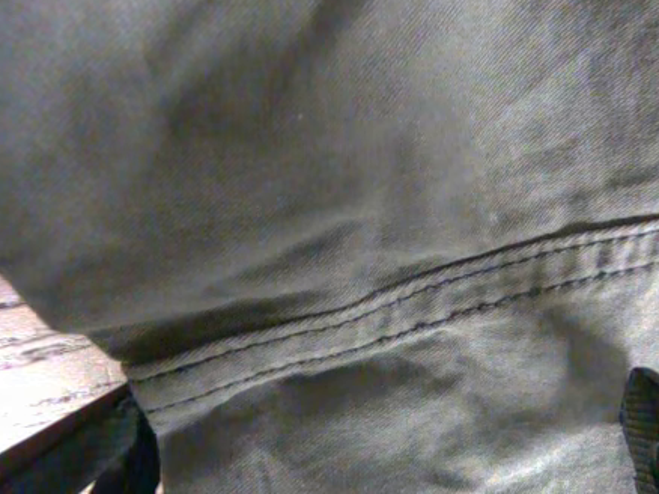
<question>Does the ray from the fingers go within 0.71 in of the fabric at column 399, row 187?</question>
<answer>nope</answer>
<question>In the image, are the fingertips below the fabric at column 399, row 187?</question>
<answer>yep</answer>
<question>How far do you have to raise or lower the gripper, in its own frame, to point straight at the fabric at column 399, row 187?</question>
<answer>up: 1.5 in</answer>
